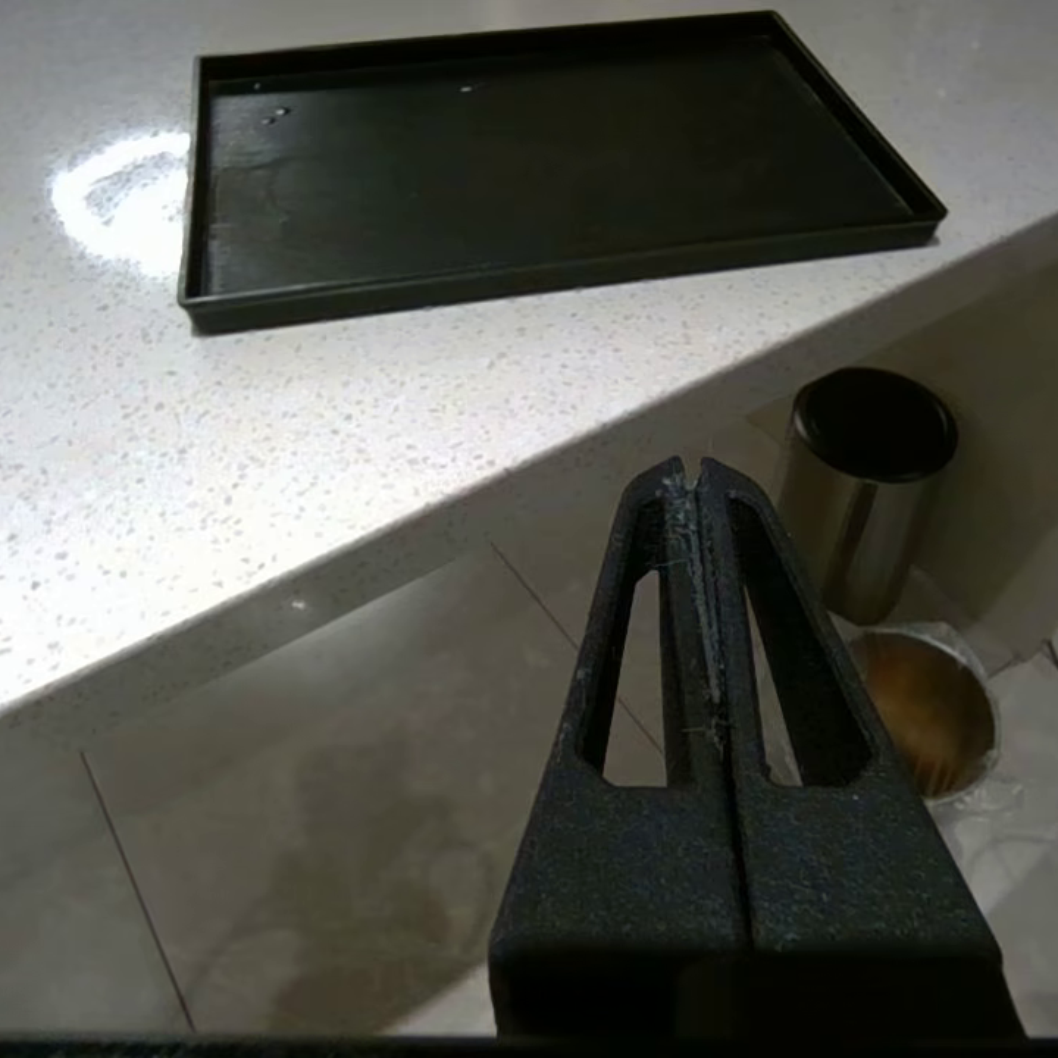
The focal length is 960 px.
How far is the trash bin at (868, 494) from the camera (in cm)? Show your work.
Real size: about 19.1 cm
Opposite edges: (781, 462), (924, 516)
Size in the image = sqrt((924 - 781)^2 + (516 - 462)^2) = 153 px
Distance = focal length * real size / size in the image = 960 * 19.1 / 153 = 119.8 cm
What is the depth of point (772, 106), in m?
0.551
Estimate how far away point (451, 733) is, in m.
1.236
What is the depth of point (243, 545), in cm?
33.0
